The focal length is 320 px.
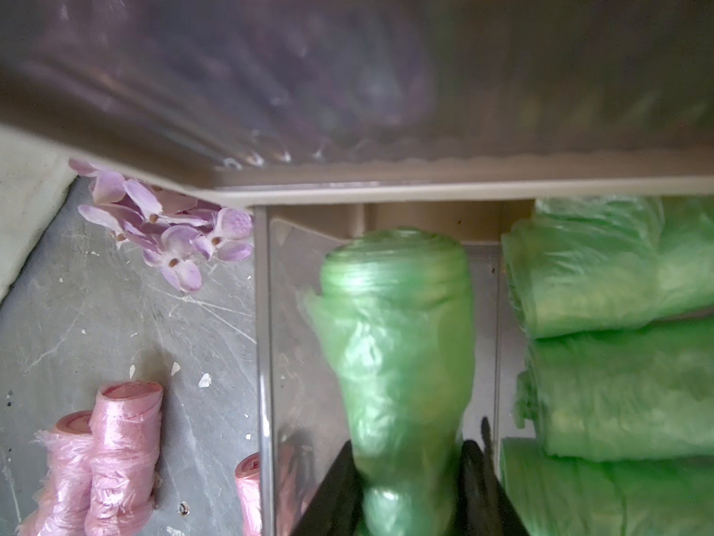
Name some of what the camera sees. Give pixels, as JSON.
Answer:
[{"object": "green roll", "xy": [396, 345]}]

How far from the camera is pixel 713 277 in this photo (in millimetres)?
71

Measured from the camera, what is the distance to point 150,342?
0.297 metres

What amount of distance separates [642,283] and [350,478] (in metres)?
0.090

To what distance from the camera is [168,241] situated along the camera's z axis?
177 millimetres

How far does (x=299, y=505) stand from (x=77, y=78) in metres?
0.107

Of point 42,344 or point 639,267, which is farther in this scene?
point 42,344

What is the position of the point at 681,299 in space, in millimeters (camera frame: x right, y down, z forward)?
(88, 8, 74)

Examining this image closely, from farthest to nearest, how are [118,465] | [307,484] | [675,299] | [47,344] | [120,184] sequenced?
[47,344] → [118,465] → [120,184] → [307,484] → [675,299]

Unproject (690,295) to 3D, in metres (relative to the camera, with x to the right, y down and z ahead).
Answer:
(0.090, 0.007, 0.074)

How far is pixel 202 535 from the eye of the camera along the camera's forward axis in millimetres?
271

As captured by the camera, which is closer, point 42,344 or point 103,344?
point 103,344

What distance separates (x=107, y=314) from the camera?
31.4 centimetres

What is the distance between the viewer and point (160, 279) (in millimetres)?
297

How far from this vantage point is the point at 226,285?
0.902 ft

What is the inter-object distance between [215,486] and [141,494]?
0.051m

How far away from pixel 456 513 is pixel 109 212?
0.599 feet

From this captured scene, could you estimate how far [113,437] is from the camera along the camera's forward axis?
258mm
